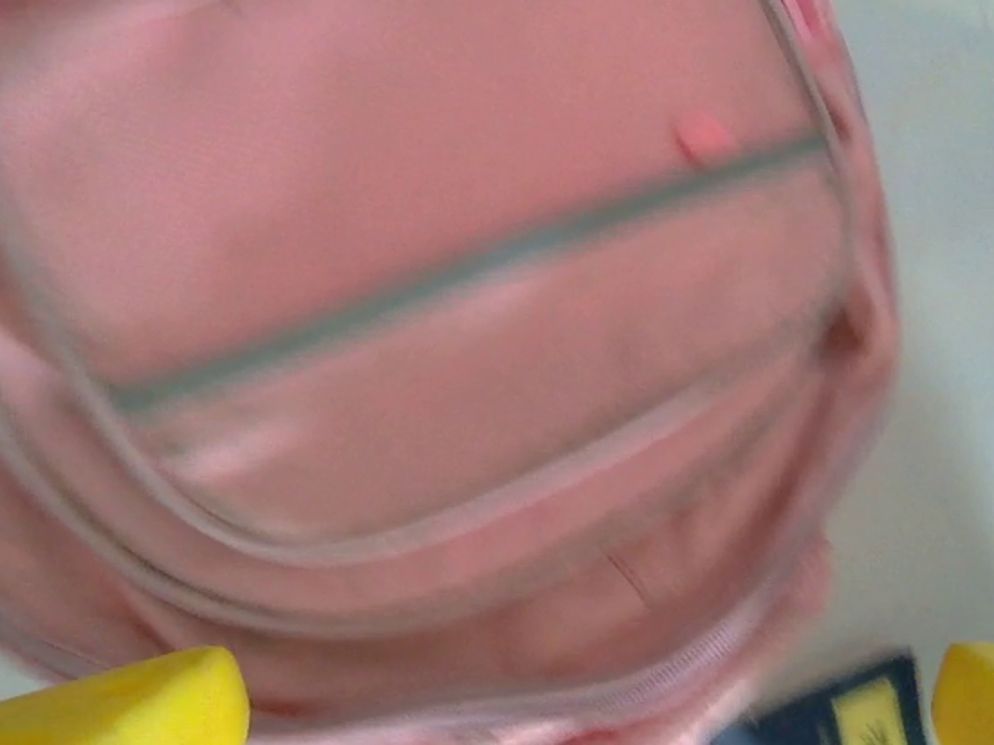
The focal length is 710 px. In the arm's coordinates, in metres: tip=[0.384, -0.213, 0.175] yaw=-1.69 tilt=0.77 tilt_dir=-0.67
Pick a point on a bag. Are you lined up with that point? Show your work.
Bag: at (450, 349)
Going straight down, the gripper lands at: (416, 624)
Error right in the picture ≈ 0.001 m
Error up in the picture ≈ 0.066 m
Picture right, in the arm's axes = (cos(yaw), sin(yaw)) = (cos(-1.69), sin(-1.69)) = (-0.119, -0.993)
Picture up, in the arm's axes = (-sin(yaw), cos(yaw)) = (0.993, -0.119)
Move = error right × picture right + error up × picture up = 0.001 × (-0.119, -0.993) + 0.066 × (0.993, -0.119) = (0.065, -0.009) m
Goal = tip + move = (0.384, -0.213) + (0.065, -0.009) = (0.449, -0.222) m
Distance to move = √(0.065² + (-0.009)²) = 0.066 m
Lined up (within 0.02 m)? 0.066 ≥ 0.02, so no
